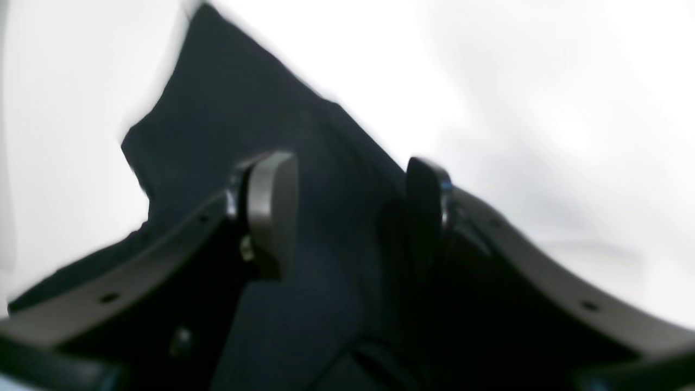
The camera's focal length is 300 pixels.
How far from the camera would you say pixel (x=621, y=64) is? 6.7 inches
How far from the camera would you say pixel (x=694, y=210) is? 6.3 inches
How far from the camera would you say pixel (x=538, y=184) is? 7.3 inches
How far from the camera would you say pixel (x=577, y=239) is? 7.0 inches
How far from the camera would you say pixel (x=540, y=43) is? 7.3 inches
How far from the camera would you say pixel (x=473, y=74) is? 7.8 inches
